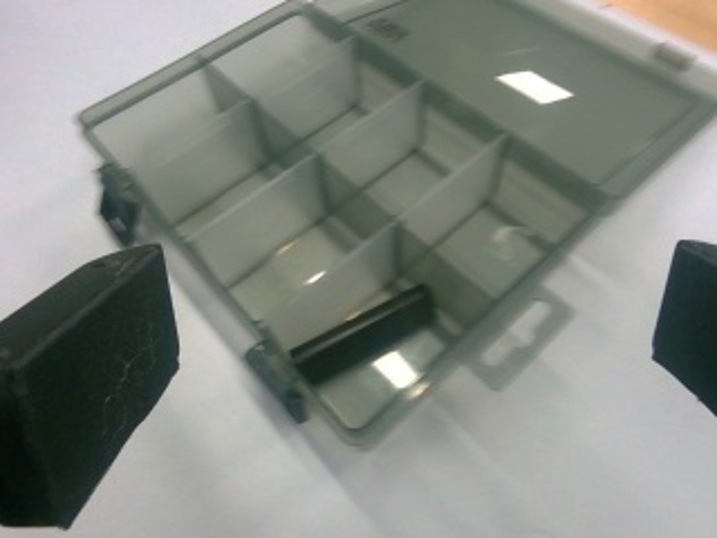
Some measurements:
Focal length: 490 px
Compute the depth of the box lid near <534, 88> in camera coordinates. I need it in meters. 0.268 meters
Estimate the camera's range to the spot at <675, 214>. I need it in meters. 0.222 meters
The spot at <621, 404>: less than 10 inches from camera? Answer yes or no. Yes
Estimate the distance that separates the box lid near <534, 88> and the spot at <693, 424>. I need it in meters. 0.186 meters
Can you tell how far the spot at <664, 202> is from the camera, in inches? 8.9 inches
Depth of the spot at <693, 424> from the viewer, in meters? 0.174 meters
